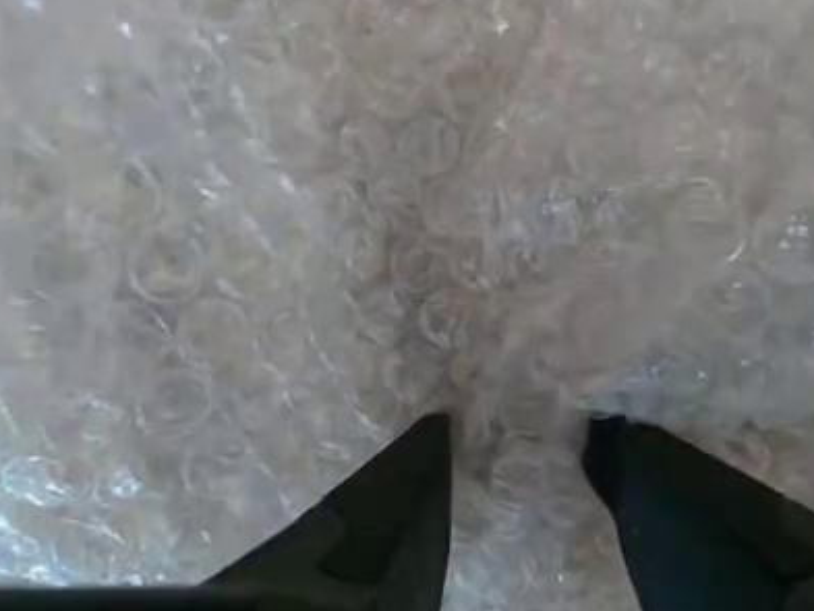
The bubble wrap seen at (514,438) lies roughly 0.8 centimetres from the fingertips.
